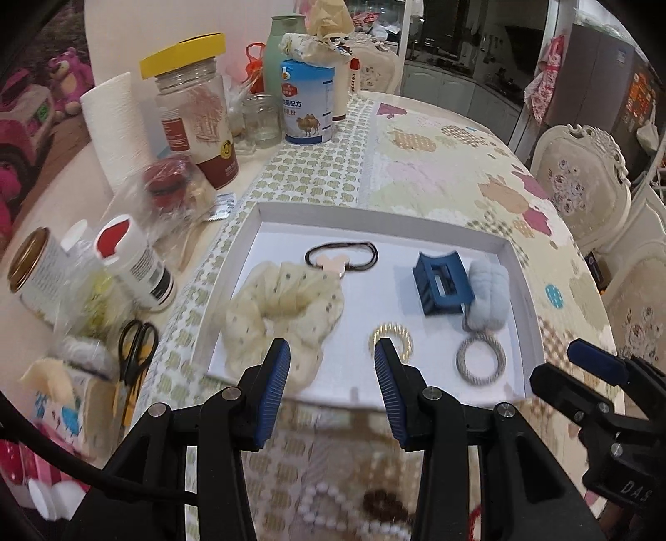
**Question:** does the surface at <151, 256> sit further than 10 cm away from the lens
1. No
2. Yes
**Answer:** 2. Yes

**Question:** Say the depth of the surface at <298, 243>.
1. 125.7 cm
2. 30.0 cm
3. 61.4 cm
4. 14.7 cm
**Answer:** 2. 30.0 cm

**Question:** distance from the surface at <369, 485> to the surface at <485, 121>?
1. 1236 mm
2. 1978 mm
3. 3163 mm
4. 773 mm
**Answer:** 3. 3163 mm

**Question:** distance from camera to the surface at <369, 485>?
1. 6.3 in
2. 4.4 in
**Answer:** 1. 6.3 in

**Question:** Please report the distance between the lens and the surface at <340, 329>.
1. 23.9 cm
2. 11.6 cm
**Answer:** 1. 23.9 cm

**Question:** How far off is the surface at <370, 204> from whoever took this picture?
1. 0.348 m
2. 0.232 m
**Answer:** 1. 0.348 m

